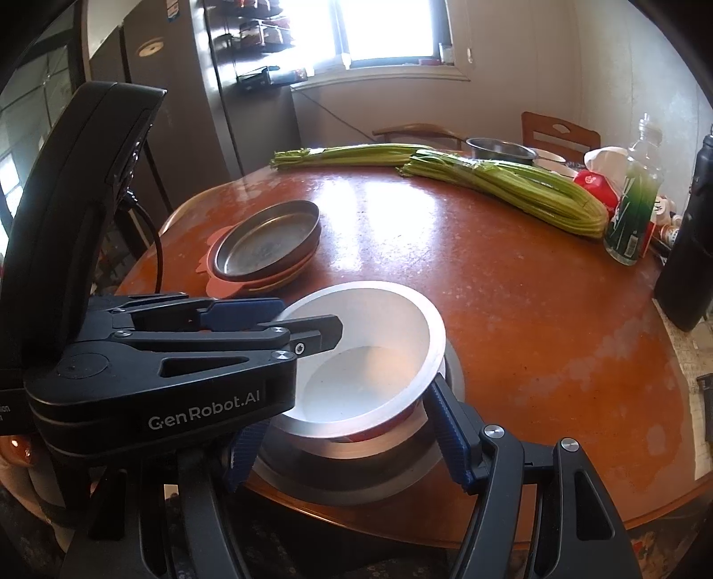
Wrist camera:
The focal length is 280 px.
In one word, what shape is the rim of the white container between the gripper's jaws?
Round

please estimate depth for the white bowl at column 392, row 321
I need it in millimetres.
about 166 mm

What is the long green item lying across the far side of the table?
It is a bunch of leafy-stalked vegetables resembling celery.

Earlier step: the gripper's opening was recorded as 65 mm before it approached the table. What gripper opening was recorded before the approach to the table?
The recorded gripper opening was 65 mm.

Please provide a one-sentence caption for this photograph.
A robotic gripper holds a white bowl at the edge of a reddish-brown table with vegetables and dishes on it.

